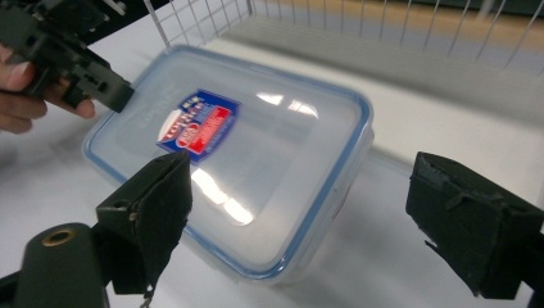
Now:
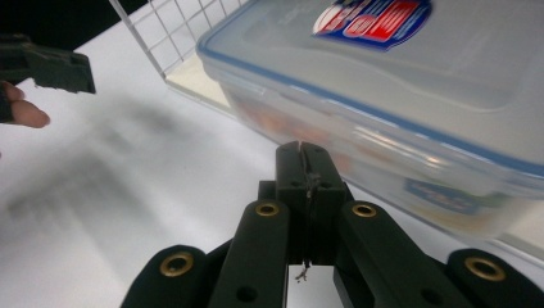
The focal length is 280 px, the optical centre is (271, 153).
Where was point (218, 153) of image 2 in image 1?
hidden
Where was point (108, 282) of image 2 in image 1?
hidden
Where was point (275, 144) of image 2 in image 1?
hidden
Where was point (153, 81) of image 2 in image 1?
hidden
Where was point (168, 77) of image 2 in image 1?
hidden
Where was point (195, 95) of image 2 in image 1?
hidden
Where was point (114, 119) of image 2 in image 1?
hidden
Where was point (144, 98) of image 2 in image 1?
hidden
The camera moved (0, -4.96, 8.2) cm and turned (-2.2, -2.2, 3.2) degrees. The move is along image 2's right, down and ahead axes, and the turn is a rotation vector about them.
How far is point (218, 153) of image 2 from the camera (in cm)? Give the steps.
Same point in image 1: hidden, so can't triangulate
Depth: about 23.0 cm
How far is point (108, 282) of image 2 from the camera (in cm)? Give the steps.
Same point in image 1: hidden, so can't triangulate
Depth: about 18.1 cm
